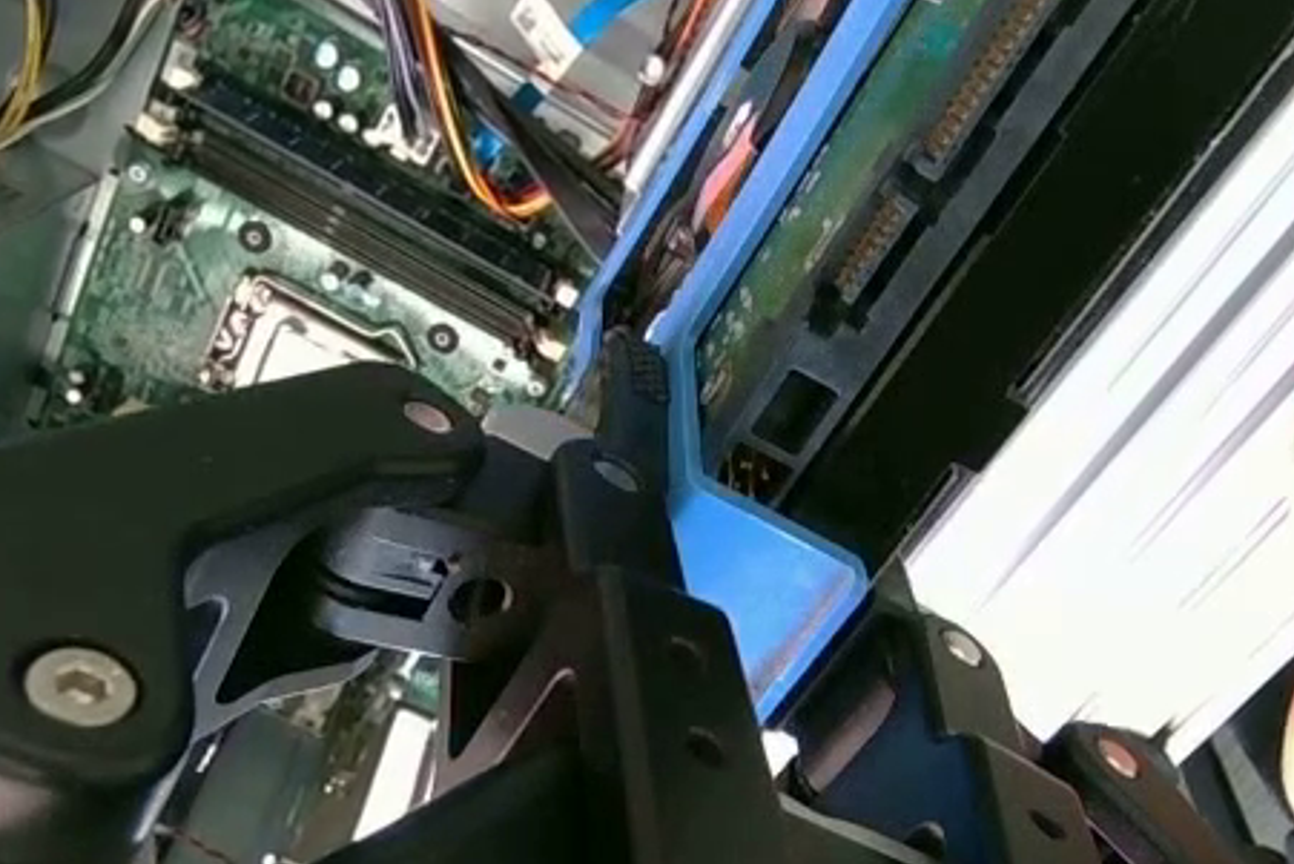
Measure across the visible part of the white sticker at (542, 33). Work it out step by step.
True span ≈ 2.5 cm
Opposite edges: (520, 4), (568, 68)
Apparent span = √((568 - 520)² + (68 - 4)²) = 80 px
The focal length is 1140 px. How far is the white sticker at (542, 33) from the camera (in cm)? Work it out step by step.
Depth = focal length × true span / apparent span = 1140 × 2.5 / 80 = 35.6 cm
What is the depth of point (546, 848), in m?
0.077
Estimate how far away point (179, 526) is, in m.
0.084
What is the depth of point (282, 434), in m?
0.100
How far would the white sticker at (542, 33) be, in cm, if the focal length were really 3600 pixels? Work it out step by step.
Depth = focal length × true span / apparent span = 3600 × 2.5 / 80 = 112.5 cm
